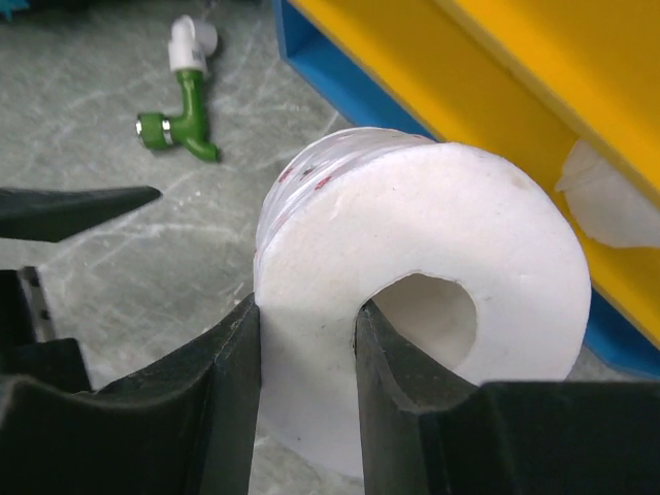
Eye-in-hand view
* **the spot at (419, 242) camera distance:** 125 millimetres
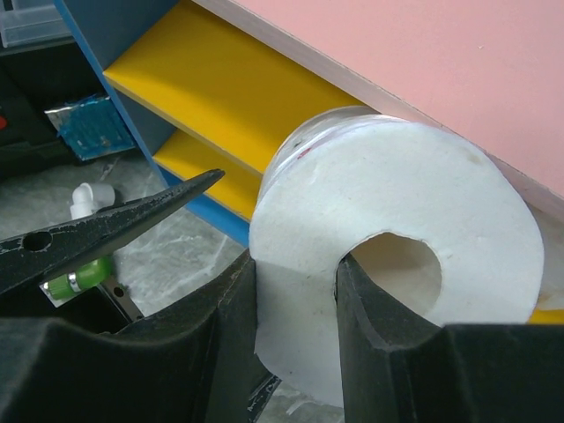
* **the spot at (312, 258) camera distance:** 128 millimetres
